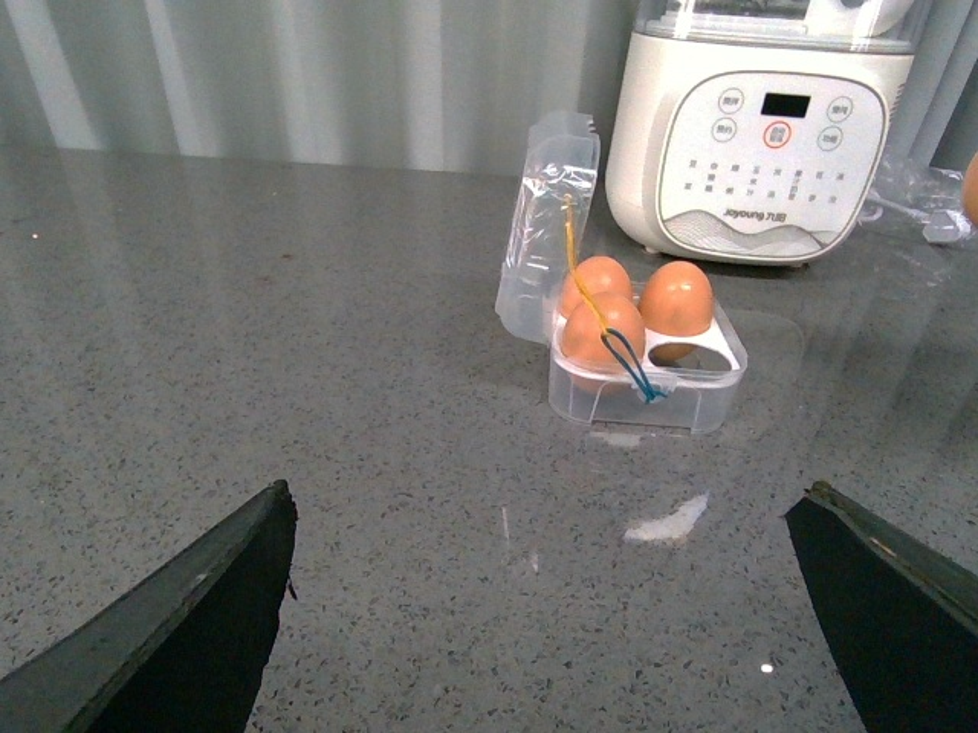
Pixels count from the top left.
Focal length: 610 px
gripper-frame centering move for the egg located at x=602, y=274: right: 5.4 cm / down: 4.9 cm
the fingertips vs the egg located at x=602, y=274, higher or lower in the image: lower
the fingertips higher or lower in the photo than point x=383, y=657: higher
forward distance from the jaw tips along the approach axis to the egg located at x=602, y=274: 23.8 cm
